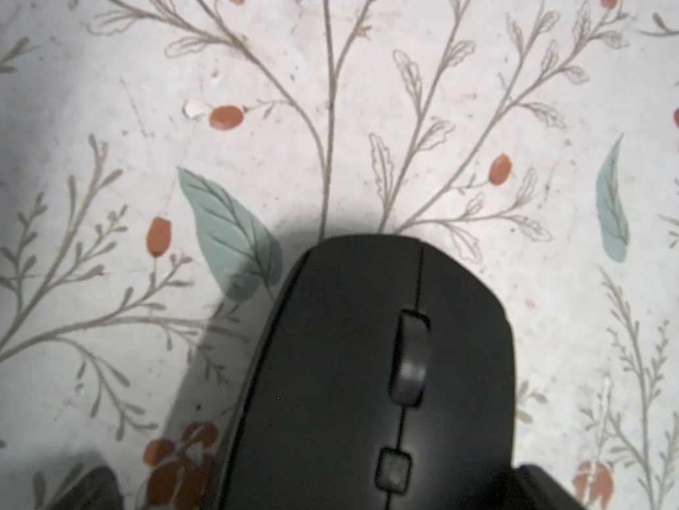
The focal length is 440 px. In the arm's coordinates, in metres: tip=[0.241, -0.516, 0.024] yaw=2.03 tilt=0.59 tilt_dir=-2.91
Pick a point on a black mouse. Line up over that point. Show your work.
Black mouse: at (362, 390)
Where the gripper would land: (308, 487)
Error right in the image ≈ 0.008 m
Error up in the image ≈ 0.023 m
Image right, in the arm's axes = (cos(yaw), sin(yaw)) = (cos(2.03), sin(2.03)) = (-0.443, 0.896)
Image up, in the arm's axes = (-sin(yaw), cos(yaw)) = (-0.896, -0.443)
Move = error right × image right + error up × image up = 0.008 × (-0.443, 0.896) + 0.023 × (-0.896, -0.443) = (-0.024, -0.003) m
New position = tip + move = (0.241, -0.516) + (-0.024, -0.003) = (0.217, -0.519) m
Distance to move = √((-0.024)² + (-0.003)²) = 0.024 m
Lined up before moving (within 0.02 m)? 0.024 ≥ 0.02, so no
